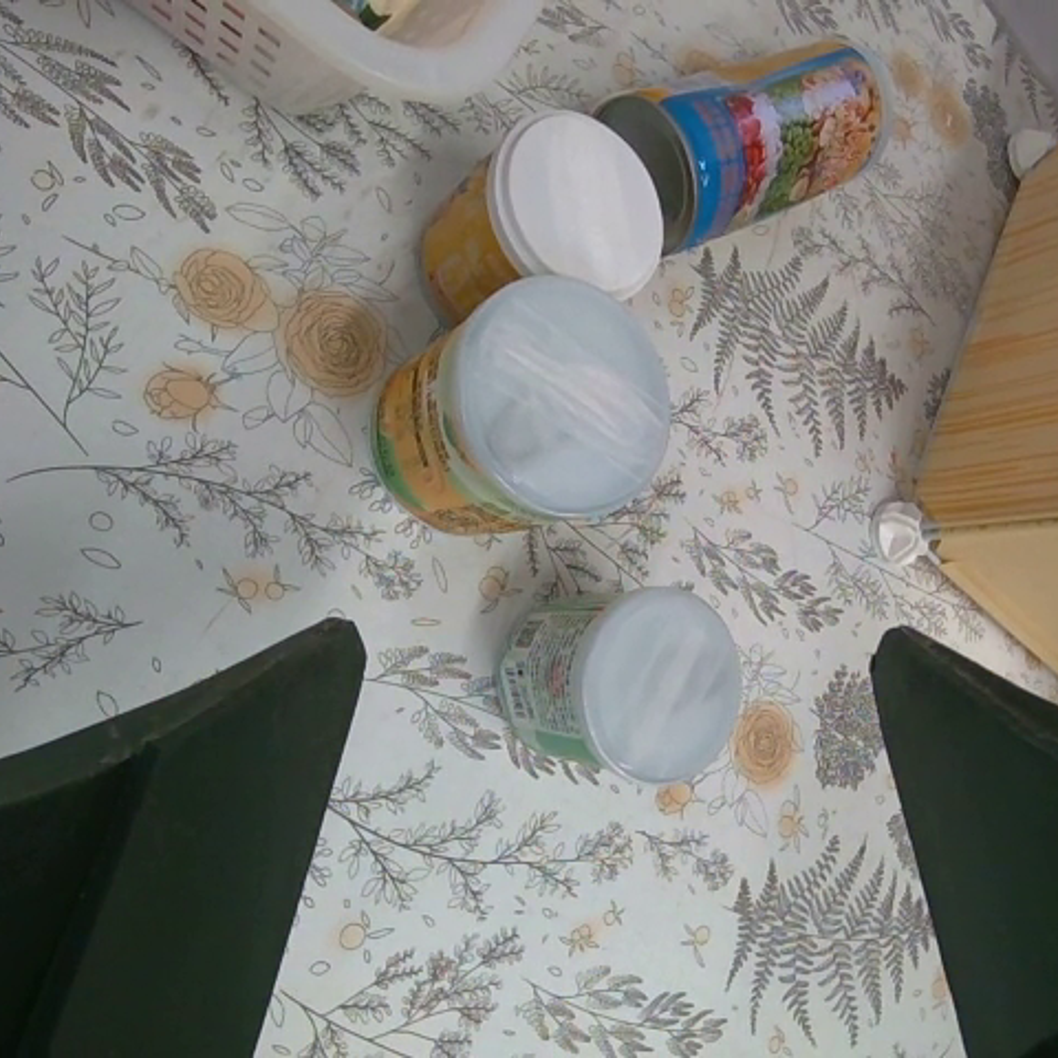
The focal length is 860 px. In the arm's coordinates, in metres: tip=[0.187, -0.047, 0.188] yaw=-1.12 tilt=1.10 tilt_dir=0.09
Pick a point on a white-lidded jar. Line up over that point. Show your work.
White-lidded jar: at (620, 684)
Where the gripper would land: (322, 641)
Gap right in the picture ≈ 0.079 m
Gap up in the picture ≈ -0.014 m
Picture right, in the arm's axes = (cos(yaw), sin(yaw)) = (cos(-1.12), sin(-1.12)) = (0.436, -0.900)
Picture up, in the arm's axes = (-sin(yaw), cos(yaw)) = (0.900, 0.436)
Move = gap right × picture right + gap up × picture up = 0.079 × (0.436, -0.900) + (-0.014) × (0.900, 0.436) = (0.022, -0.077) m
Goal = tip + move = (0.187, -0.047) + (0.022, -0.077) = (0.209, -0.124) m
Length of the move = √(0.022² + (-0.077)²) = 0.080 m
Lined up before the move (within 0.02 m)? 0.080 ≥ 0.02, so no
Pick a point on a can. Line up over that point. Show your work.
Can: at (743, 142)
Where the gripper would land: (322, 641)
Gap right in the picture ≈ 0.137 m
Gap up in the picture ≈ 0.198 m
Picture right, in the arm's axes = (cos(yaw), sin(yaw)) = (cos(-1.12), sin(-1.12)) = (0.436, -0.900)
Picture up, in the arm's axes = (-sin(yaw), cos(yaw)) = (0.900, 0.436)
Move = gap right × picture right + gap up × picture up = 0.137 × (0.436, -0.900) + 0.198 × (0.900, 0.436) = (0.238, -0.037) m
Goal = tip + move = (0.187, -0.047) + (0.238, -0.037) = (0.425, -0.084) m
Length of the move = √(0.238² + (-0.037)²) = 0.241 m
Lined up before the move (within 0.02 m)? 0.241 ≥ 0.02, so no
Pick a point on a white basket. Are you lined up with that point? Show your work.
White basket: at (303, 34)
Where the gripper would land: (322, 641)
Gap right in the picture ≈ -0.039 m
Gap up in the picture ≈ 0.148 m
Picture right, in the arm's axes = (cos(yaw), sin(yaw)) = (cos(-1.12), sin(-1.12)) = (0.436, -0.900)
Picture up, in the arm's axes = (-sin(yaw), cos(yaw)) = (0.900, 0.436)
Move = gap right × picture right + gap up × picture up = -0.039 × (0.436, -0.900) + 0.148 × (0.900, 0.436) = (0.116, 0.100) m
Goal = tip + move = (0.187, -0.047) + (0.116, 0.100) = (0.303, 0.053) m
Length of the move = √(0.116² + 0.100²) = 0.153 m
Lined up (within 0.02 m)? 0.153 ≥ 0.02, so no
